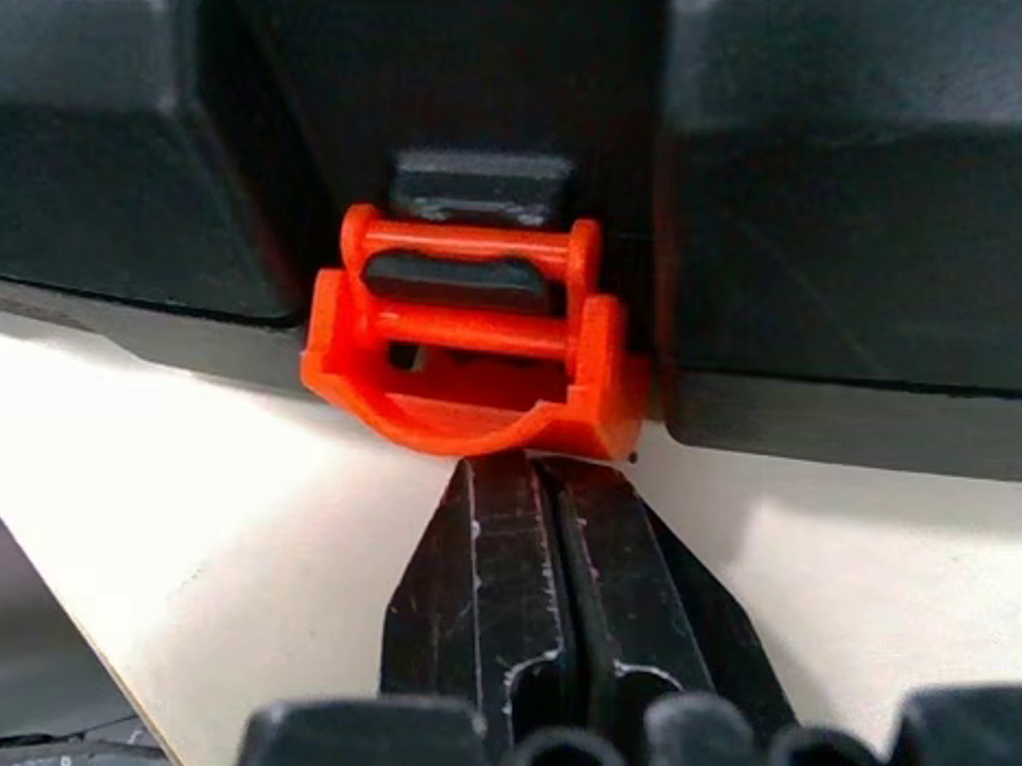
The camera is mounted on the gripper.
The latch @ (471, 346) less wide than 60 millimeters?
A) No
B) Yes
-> B
